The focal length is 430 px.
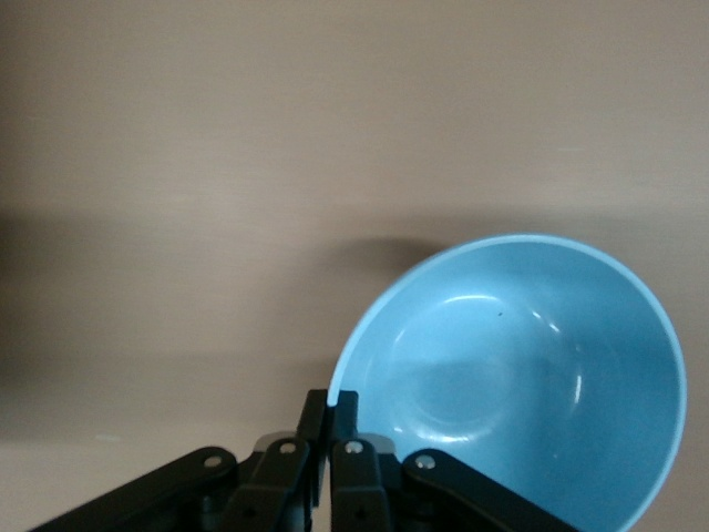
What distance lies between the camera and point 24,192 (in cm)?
20.7

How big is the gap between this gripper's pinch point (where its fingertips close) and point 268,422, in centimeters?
6.8

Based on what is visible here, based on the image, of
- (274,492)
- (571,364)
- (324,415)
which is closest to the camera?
(274,492)

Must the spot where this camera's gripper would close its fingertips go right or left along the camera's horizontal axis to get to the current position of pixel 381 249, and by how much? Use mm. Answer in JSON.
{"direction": "right", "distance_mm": 22}

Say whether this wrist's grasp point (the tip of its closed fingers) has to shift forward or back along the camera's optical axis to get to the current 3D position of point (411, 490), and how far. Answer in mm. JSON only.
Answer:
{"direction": "back", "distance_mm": 57}

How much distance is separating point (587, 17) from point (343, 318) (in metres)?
0.182

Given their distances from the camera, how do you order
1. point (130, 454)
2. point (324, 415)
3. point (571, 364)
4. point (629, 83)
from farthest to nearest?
point (130, 454) → point (629, 83) → point (571, 364) → point (324, 415)

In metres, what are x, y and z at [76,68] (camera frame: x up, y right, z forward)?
(0.096, -0.133, 0.201)

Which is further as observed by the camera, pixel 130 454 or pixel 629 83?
pixel 130 454

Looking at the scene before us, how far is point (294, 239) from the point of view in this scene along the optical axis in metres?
0.209

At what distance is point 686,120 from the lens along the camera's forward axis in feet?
0.663

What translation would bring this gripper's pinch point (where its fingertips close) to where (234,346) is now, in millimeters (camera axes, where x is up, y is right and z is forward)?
(24, -52, 51)

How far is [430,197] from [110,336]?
17.4cm

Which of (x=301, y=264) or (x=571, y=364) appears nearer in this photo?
(x=571, y=364)

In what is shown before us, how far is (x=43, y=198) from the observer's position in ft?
0.682

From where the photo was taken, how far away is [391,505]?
10.5cm

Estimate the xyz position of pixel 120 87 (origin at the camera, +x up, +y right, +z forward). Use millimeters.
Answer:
(87, -113, 202)

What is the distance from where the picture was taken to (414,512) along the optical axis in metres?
0.108

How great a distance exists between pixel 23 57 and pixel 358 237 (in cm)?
17.8

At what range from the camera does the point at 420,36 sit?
0.198m

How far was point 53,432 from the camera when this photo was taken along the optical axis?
8.73 inches

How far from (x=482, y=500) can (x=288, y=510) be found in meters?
0.043

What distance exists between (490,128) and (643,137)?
74 mm

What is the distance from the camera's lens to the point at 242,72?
0.201m

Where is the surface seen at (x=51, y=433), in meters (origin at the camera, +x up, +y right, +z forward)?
(-0.085, -0.160, 0.222)

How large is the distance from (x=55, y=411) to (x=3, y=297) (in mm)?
64
